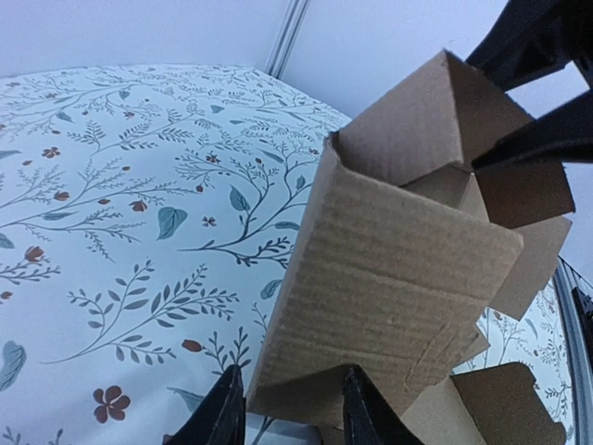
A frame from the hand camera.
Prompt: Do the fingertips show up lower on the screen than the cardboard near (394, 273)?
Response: yes

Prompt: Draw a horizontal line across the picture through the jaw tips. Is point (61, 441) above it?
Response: no

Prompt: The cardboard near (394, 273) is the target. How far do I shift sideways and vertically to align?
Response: 2.4 centimeters to the right and 4.3 centimeters up

